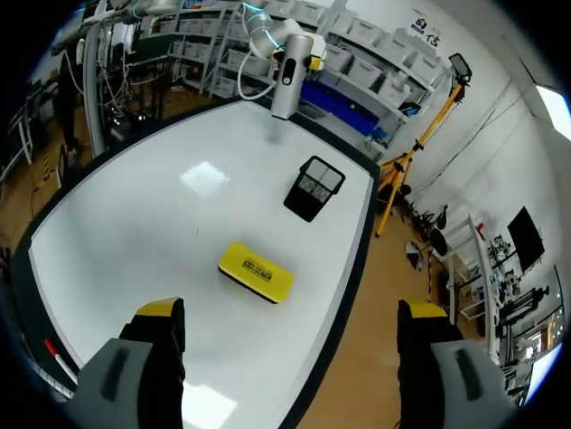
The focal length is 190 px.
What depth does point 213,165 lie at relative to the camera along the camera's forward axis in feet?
1.30

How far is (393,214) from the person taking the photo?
80.15 inches

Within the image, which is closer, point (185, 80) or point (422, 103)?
point (422, 103)

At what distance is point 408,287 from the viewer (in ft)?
4.78

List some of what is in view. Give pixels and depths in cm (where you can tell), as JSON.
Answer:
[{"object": "mesh holder", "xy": [314, 188]}, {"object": "eraser", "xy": [256, 271], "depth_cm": 26.6}, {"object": "probe", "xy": [287, 75], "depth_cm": 28.9}]

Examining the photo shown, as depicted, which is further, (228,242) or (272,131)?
(272,131)

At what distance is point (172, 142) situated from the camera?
15.52 inches

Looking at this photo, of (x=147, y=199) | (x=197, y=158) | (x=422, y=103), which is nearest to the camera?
(x=147, y=199)

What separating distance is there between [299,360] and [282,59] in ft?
1.67

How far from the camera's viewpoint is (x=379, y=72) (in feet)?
3.96

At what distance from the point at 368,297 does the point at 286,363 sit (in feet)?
4.24

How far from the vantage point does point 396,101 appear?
1.31 meters

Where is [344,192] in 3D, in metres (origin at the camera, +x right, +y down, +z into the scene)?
(0.162, -0.061, 0.504)

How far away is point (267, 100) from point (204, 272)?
749 mm

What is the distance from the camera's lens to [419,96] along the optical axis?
1414mm

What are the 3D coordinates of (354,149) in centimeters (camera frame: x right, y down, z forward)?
(28.5, -27.0, 72.4)

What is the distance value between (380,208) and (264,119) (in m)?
1.70

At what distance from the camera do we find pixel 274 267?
0.28 m
